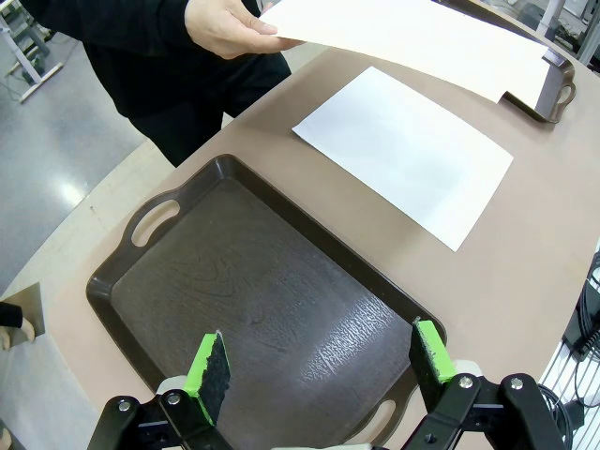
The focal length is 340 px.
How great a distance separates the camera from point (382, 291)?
38.8 cm

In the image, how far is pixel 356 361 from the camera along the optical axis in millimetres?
367

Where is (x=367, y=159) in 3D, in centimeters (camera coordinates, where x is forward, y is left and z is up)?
(47.8, -9.8, 9.9)

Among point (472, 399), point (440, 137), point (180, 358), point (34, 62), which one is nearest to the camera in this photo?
point (472, 399)

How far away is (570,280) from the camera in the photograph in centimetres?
38.4

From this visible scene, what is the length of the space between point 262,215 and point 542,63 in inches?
27.81

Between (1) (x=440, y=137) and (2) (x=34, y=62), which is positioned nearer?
(1) (x=440, y=137)

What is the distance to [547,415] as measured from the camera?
66 mm

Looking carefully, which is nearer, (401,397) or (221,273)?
(401,397)

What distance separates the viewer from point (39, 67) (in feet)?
6.694

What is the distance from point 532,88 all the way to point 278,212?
0.568 m

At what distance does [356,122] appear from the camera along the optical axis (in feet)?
1.665

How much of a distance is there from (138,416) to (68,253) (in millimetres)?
1700

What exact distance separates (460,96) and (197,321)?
0.557m

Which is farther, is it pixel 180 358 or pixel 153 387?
pixel 180 358

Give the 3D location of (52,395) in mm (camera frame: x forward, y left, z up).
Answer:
(1109, 1116, -755)

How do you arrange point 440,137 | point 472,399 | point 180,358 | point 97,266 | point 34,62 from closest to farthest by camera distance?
point 472,399, point 180,358, point 97,266, point 440,137, point 34,62

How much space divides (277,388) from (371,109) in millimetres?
432

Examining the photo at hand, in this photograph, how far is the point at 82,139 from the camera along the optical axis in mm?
1682

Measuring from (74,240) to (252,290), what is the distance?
4.791 feet

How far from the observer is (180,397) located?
3.58 inches

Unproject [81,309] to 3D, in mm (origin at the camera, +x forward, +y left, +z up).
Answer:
(412, 317, -118)

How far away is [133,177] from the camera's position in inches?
60.44
